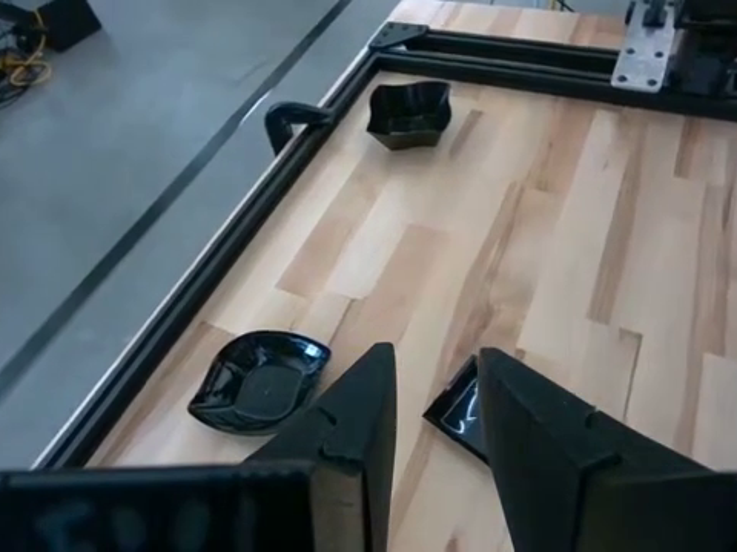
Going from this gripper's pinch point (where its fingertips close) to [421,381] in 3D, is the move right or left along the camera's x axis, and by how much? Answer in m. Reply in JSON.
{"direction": "right", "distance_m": 0.025}

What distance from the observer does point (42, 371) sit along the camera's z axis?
1509 mm

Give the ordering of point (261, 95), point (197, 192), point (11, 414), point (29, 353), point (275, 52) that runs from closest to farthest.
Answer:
point (11, 414) → point (29, 353) → point (197, 192) → point (261, 95) → point (275, 52)

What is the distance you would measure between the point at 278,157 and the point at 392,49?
0.218m

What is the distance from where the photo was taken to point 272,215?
20.33 inches

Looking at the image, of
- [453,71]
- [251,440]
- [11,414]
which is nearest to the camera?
[251,440]

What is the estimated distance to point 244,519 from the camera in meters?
0.037

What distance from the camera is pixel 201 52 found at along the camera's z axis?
249.5 cm

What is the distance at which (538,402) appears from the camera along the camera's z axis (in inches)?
3.02

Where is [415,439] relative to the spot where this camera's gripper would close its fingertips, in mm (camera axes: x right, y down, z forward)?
(18, 98, 248)

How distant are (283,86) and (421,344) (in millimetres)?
2053

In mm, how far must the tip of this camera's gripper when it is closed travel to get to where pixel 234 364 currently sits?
314

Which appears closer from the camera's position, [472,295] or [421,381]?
[421,381]

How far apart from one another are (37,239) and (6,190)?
390 millimetres

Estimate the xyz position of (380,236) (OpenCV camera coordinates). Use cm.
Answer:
(1.2, -3.7, 47.6)

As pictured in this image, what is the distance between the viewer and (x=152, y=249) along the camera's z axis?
1735 millimetres

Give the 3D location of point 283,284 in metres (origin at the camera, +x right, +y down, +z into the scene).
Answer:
(-0.077, 0.008, 0.461)

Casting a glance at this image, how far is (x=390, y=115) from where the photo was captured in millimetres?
550

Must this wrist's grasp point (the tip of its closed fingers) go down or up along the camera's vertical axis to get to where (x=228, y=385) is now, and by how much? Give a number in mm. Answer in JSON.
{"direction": "down", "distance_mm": 64}

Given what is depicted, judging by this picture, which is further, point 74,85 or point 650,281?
point 74,85

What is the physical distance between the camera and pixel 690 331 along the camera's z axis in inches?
14.43

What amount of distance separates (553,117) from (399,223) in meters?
0.217

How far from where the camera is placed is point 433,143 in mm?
536

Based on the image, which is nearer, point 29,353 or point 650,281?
point 650,281

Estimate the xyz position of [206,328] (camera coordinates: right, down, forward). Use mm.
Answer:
(-142, 47, 445)

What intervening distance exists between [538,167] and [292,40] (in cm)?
226.0
